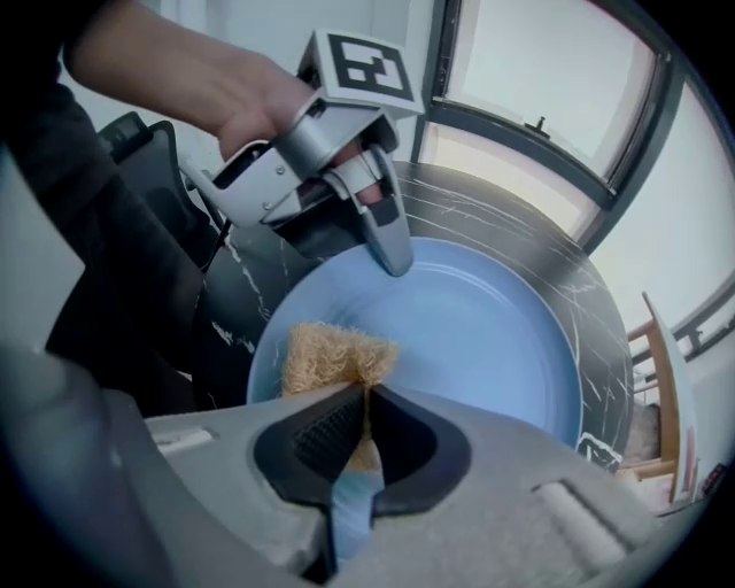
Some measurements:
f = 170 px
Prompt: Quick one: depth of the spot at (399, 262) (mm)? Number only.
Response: 144

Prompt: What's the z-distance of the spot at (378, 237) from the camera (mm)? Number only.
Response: 121

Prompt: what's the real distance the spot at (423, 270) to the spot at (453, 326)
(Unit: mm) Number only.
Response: 61

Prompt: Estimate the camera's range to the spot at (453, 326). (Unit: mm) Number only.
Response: 142

